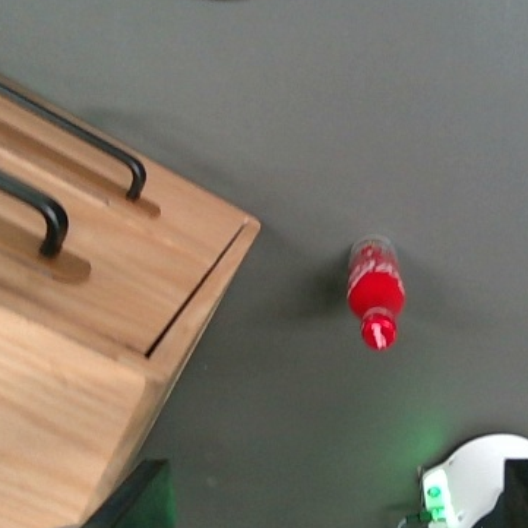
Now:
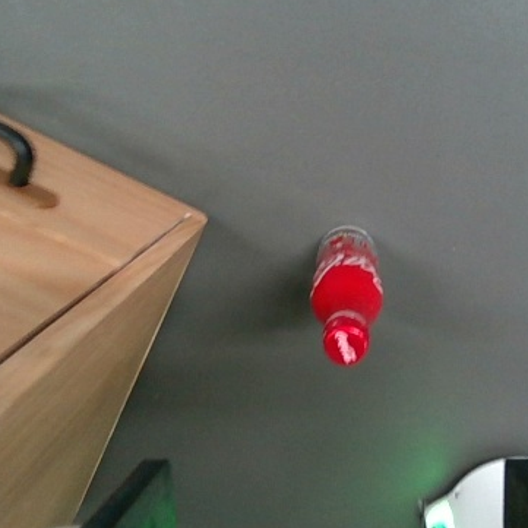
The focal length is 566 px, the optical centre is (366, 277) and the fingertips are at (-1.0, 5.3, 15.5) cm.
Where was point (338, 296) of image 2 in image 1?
[372, 295]
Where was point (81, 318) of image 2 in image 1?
[199, 305]
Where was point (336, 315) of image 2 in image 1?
[372, 311]
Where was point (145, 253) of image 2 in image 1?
[225, 255]
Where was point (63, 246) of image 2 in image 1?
[172, 249]
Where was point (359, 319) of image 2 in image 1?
[388, 315]
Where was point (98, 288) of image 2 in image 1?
[203, 283]
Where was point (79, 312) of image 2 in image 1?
[197, 301]
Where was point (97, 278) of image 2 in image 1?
[200, 275]
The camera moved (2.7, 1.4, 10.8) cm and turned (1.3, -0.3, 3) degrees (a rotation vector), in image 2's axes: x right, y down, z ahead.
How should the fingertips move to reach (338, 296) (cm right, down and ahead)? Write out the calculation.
In image 1: (372, 295)
Lens distortion: small
Without the rotation = (372, 295) rotated by (-1.3, 0.3, -3) degrees = (376, 307)
Disparity in x = 376 - 338 = 38 px
Pixels from centre = 376 - 366 = 10 px
Depth = (focal length · move right - pixels from centre · move ahead) / disparity = (566 · 2.7 - 10 · 10.8) / 38 = (1528.2 - 108) / 38 = 1420.2 / 38 = 37.4 cm
Right of the camera = (x - centre x) · depth / focal length = (338 - 366) · 37.4 / 566 = -1.9 cm
Down from the camera = (y - centre y) · depth / focal length = (296 - 277) · 37.4 / 566 = 1.3 cm
Offset = (right, down, depth) - fingertips = (-1.9, 1.3, 37.4) - (-1.0, 5.3, 15.5) = (-0.9, -4.0, 21.9) cm
Would closing now pinch that exact spot? no
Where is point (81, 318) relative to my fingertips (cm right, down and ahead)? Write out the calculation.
In image 1: (199, 305)
Lens distortion: small
Without the rotation = (199, 305) rotated by (-1.3, 0.3, -3) degrees = (204, 326)
Disparity in x = 204 - 81 = 123 px
Pixels from centre = 204 - 366 = -162 px
Depth = (focal length · move right - pixels from centre · move ahead) / disparity = (566 · 2.7 - (-162) · 10.8) / 123 = (1528.2 - (-1749.6)) / 123 = 3277.8 / 123 = 26.6 cm
Right of the camera ≈ -13.5 cm
Down from the camera ≈ 2.0 cm
Offset = (right, down, depth) - fingertips = (-13.5, 2.0, 26.6) - (-1.0, 5.3, 15.5) = (-12.5, -3.3, 11.1) cm
Would closing now pinch that exact spot? no
